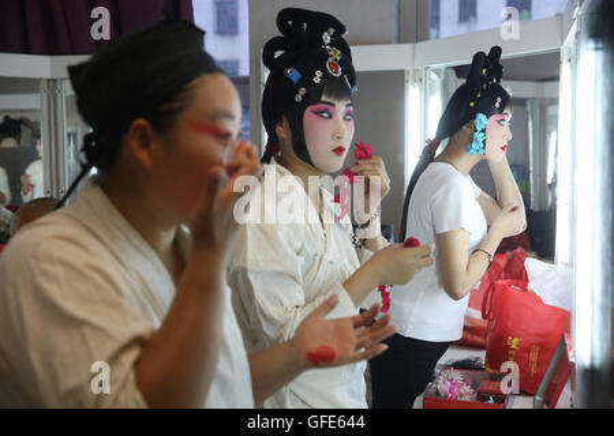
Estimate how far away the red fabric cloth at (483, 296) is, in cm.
237.5
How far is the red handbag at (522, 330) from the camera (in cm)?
163.7
